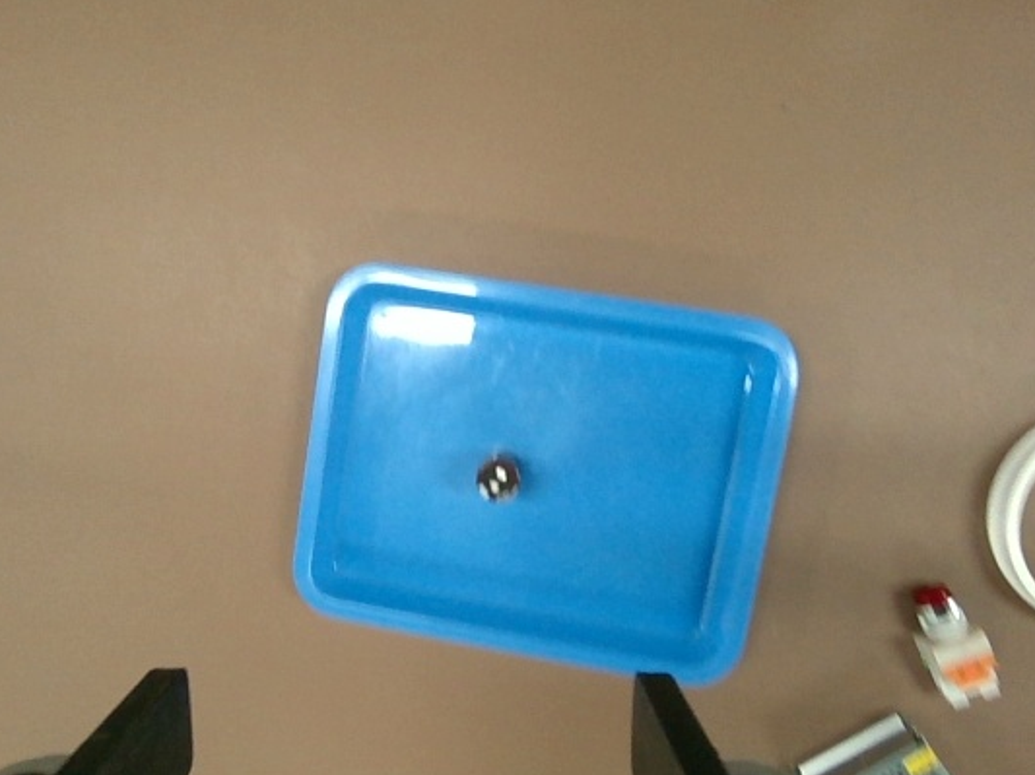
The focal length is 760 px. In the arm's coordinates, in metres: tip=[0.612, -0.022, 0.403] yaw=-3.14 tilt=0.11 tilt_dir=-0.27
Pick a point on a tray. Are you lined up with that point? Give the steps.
Tray: at (342, 560)
Going straight down, the gripper lands at: (501, 489)
Error right in the picture ≈ -0.128 m
Error up in the picture ≈ -0.062 m
Picture right, in the arm's axes = (cos(yaw), sin(yaw)) = (cos(-3.14), sin(-3.14)) = (-1.000, -0.002)
Picture up, in the arm's axes = (-sin(yaw), cos(yaw)) = (0.002, -1.000)
Move = error right * picture right + error up * picture up = -0.128 * (-1.000, -0.002) + (-0.062) * (0.002, -1.000) = (0.128, 0.062) m
Target = tip + move = (0.612, -0.022) + (0.128, 0.062) = (0.740, 0.040) m
Distance to move = sqrt(0.128^2 + 0.062^2) = 0.142 m
Lined up (within 0.02 m)? 0.142 >= 0.02, so no
